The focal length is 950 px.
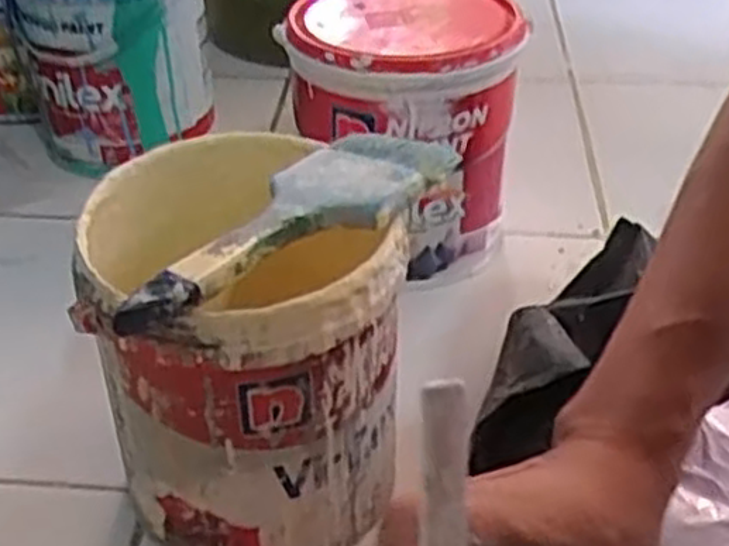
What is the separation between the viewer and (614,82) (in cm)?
110.7

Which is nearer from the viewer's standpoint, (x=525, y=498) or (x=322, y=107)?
(x=525, y=498)

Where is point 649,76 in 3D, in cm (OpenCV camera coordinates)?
(33.0, -22.7, 114.4)

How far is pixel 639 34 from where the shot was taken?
1.258m

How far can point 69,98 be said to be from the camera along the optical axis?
882 mm

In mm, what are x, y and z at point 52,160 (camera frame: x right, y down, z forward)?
(-310, -112, 932)

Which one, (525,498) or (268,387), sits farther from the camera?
(268,387)

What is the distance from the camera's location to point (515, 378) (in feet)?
1.859

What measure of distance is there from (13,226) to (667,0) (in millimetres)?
953

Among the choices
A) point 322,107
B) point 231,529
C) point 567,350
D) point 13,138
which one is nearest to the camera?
point 231,529

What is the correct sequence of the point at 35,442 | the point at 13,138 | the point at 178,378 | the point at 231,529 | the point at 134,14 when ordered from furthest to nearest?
the point at 13,138 → the point at 134,14 → the point at 35,442 → the point at 231,529 → the point at 178,378

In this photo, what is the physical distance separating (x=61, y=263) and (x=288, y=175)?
0.370m

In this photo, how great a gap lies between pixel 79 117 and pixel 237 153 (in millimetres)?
382

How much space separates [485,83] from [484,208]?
0.371 ft

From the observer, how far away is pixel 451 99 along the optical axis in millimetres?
682

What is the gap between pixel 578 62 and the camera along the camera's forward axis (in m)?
1.150

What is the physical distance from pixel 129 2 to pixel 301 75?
0.216 m

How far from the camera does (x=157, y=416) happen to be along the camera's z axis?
1.563 feet

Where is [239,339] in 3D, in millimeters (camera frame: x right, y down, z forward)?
(-57, 30, 431)

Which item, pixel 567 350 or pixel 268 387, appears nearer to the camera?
pixel 268 387

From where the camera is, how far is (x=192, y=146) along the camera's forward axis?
0.550 metres

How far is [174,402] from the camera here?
1.524ft

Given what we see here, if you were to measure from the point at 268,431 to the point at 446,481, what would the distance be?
0.758 ft
